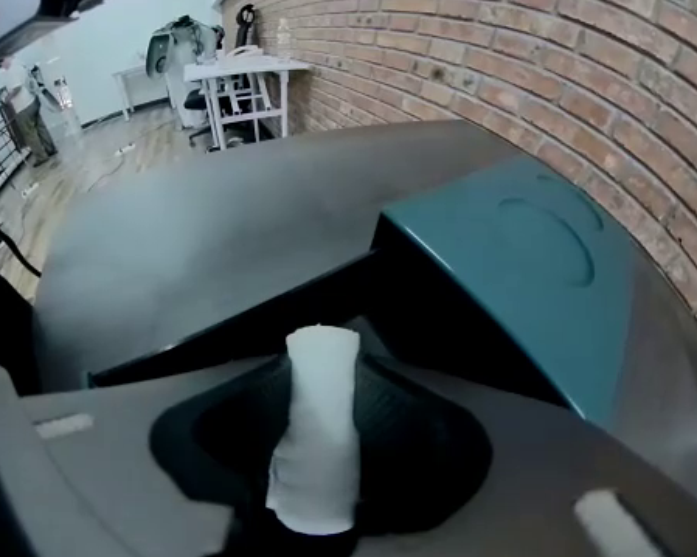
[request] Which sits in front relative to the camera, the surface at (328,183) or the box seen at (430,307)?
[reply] The box seen at (430,307).
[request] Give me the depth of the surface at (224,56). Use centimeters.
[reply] Approximately 90.9 cm.
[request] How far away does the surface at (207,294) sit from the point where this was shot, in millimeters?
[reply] Approximately 166 mm.
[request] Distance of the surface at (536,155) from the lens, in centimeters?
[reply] Approximately 39.1 cm.
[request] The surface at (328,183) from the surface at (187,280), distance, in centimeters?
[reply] Approximately 18.3 cm.
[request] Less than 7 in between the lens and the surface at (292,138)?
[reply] No.
